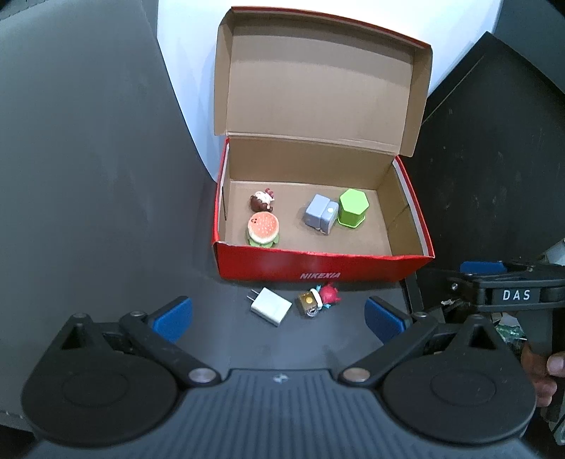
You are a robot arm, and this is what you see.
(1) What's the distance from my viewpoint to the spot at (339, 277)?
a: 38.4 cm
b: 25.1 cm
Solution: a
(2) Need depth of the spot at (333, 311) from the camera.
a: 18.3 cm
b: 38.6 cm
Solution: b
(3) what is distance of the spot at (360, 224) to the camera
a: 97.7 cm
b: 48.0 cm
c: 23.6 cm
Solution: b
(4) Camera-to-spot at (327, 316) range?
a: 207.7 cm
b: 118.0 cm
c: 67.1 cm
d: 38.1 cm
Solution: d
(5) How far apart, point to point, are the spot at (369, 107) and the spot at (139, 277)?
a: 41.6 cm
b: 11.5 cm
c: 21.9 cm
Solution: a
